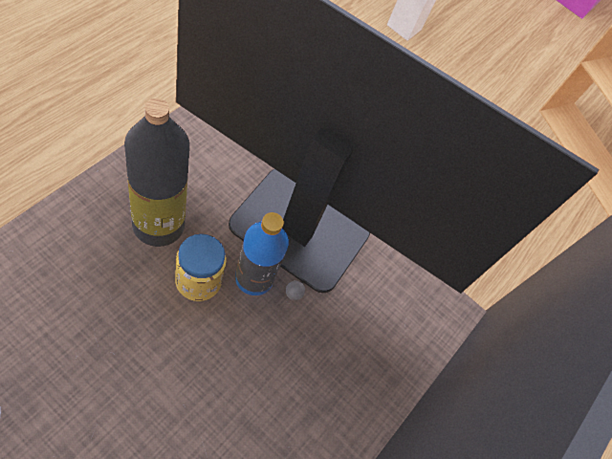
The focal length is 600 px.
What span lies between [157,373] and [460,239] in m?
0.493

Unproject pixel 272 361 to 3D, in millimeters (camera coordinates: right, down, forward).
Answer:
(-54, 211, 961)

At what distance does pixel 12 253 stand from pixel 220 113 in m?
0.397

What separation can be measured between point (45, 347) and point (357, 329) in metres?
0.489

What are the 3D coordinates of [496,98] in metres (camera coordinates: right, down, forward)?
(0.737, -0.508, 2.331)

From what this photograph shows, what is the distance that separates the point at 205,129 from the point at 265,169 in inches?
5.50

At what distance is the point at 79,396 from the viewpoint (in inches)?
34.57

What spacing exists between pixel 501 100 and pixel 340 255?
5.053 feet

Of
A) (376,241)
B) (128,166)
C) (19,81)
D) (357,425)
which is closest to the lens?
(128,166)

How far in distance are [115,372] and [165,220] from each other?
24.1cm

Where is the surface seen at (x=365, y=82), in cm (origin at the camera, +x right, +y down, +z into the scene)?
(7.3, -18.0, 73.9)

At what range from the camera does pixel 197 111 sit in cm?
98.9

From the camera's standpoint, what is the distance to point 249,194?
1.097 metres

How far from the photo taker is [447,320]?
1.059 metres

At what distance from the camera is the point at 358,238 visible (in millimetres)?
1089

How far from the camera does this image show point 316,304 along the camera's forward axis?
1.023m

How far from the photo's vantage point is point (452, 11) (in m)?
2.517

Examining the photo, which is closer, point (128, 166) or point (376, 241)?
point (128, 166)

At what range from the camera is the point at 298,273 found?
1032 millimetres

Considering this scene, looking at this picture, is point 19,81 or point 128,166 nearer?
point 128,166

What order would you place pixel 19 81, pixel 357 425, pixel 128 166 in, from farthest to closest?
pixel 19 81, pixel 357 425, pixel 128 166

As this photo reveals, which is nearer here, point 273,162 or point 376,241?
point 273,162

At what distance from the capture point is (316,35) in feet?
2.393
